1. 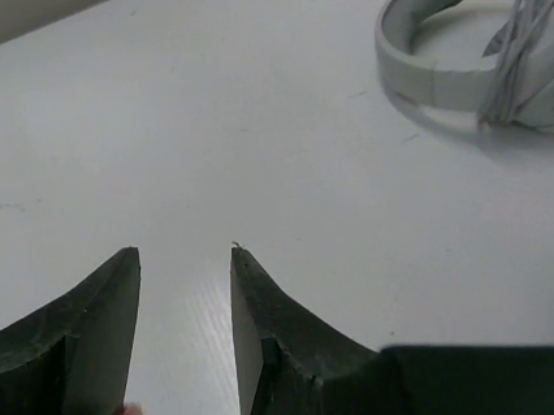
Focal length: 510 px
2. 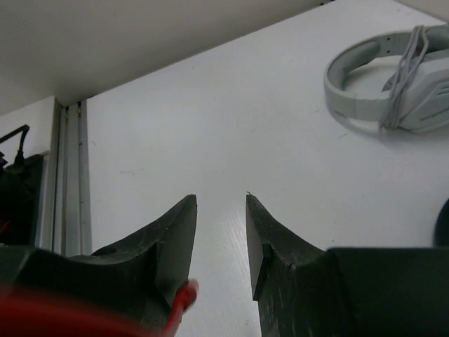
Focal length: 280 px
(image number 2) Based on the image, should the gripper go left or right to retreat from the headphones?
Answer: left
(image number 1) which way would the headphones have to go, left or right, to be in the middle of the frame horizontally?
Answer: left
